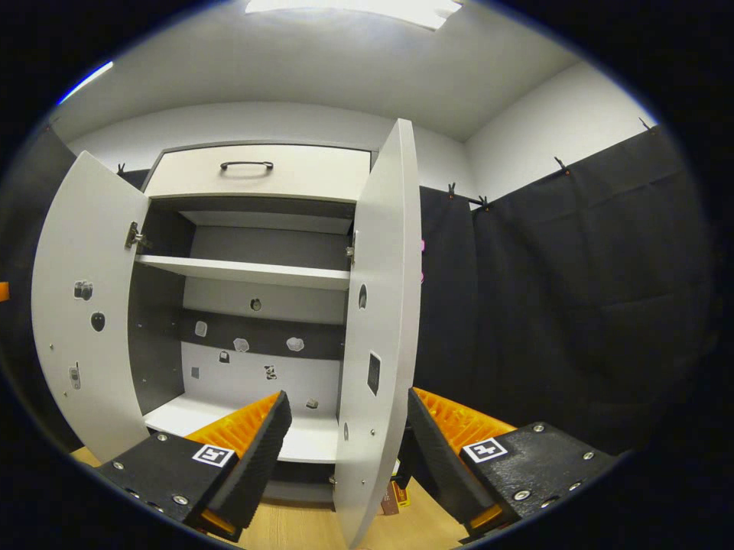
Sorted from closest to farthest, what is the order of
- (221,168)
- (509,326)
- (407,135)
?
(407,135), (221,168), (509,326)

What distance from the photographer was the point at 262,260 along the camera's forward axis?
74.1 centimetres

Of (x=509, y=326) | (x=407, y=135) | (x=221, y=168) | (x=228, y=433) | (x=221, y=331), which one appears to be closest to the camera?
(x=228, y=433)

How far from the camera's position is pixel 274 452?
3.62 inches

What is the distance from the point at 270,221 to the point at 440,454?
717 millimetres

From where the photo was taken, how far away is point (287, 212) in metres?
0.56

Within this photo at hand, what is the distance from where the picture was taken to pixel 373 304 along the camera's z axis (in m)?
0.28

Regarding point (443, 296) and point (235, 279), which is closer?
point (235, 279)

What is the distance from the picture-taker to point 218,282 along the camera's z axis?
690 mm

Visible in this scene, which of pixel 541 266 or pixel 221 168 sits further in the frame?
pixel 541 266

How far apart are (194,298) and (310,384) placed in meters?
0.51

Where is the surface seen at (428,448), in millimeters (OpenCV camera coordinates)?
(33, 96, 90)

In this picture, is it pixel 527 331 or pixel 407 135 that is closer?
pixel 407 135

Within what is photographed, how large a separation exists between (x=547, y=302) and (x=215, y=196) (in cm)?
121.6

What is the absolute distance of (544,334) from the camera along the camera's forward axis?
806 mm

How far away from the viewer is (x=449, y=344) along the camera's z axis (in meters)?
1.12

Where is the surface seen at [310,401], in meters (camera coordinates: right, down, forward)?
(-0.186, 0.491, 0.720)

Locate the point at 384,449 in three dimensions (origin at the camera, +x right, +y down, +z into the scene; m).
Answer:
(0.020, 0.180, 0.170)

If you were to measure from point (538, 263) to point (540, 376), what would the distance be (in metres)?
0.56

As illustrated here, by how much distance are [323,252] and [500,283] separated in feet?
2.94

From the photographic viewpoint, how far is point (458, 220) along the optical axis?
4.139ft

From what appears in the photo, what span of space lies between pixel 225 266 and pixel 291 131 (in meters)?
1.84

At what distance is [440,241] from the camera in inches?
46.91
